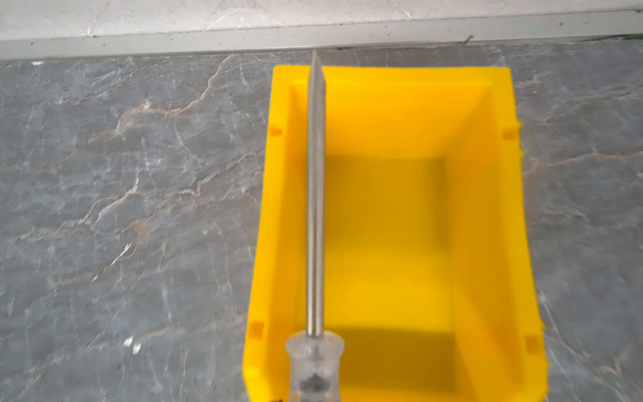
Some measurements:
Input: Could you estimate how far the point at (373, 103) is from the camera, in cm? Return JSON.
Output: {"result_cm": 18.6}
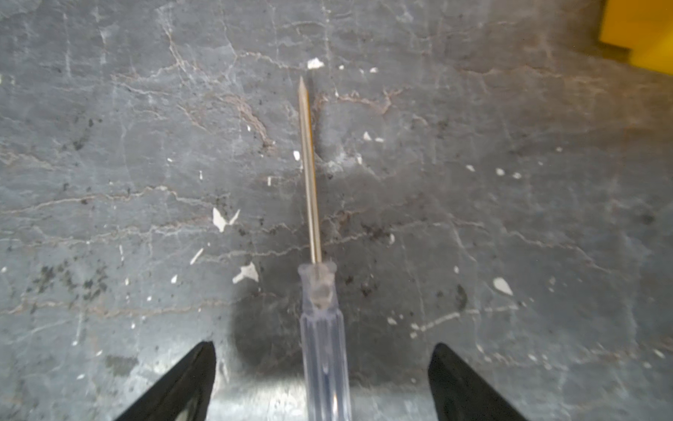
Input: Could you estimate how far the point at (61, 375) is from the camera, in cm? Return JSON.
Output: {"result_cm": 10.2}
